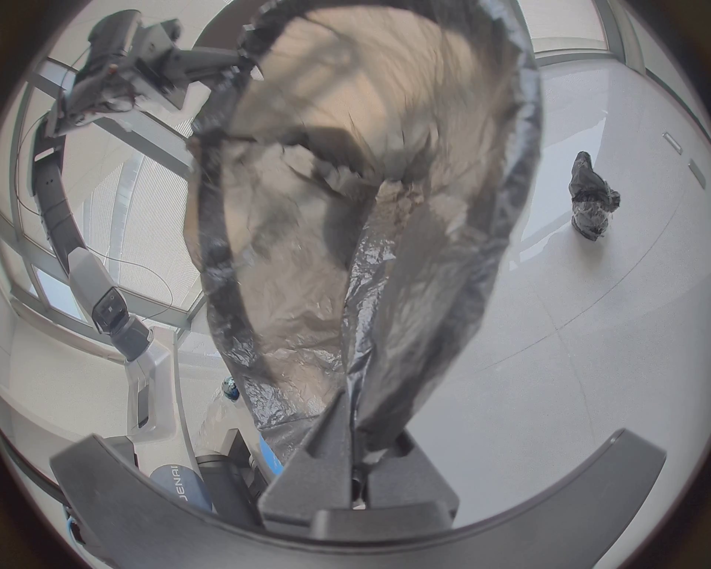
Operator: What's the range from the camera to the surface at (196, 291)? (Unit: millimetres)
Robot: around 1209 mm
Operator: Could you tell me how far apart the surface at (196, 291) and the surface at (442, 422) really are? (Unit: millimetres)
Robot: around 1670 mm
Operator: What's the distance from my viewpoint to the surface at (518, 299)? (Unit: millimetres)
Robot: around 300 mm
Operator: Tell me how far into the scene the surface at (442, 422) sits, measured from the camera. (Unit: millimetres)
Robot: around 303 mm
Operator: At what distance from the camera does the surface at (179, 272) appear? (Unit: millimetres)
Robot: around 1007 mm
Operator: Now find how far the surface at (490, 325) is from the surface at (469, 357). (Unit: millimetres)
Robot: around 74 mm
